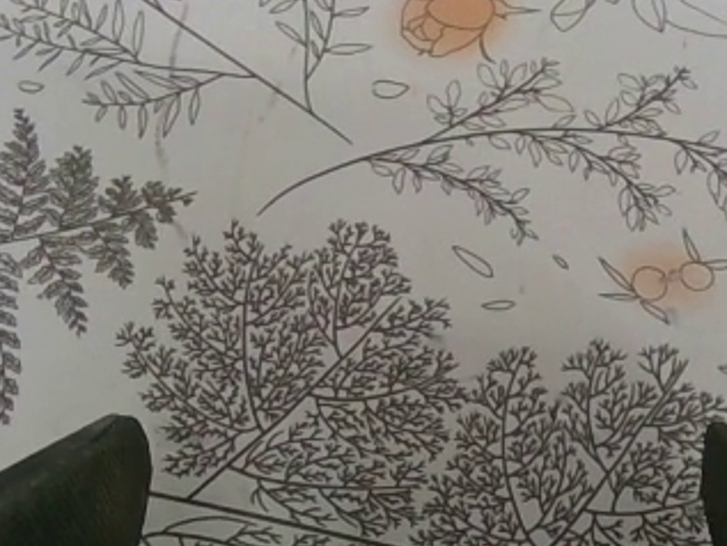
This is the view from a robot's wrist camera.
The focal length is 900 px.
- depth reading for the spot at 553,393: 6.4 inches.
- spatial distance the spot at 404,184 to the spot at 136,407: 2.6 inches.
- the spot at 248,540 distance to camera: 6.3 inches.
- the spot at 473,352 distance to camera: 6.5 inches.
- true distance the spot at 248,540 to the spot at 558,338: 2.6 inches.
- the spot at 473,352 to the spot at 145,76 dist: 3.4 inches.
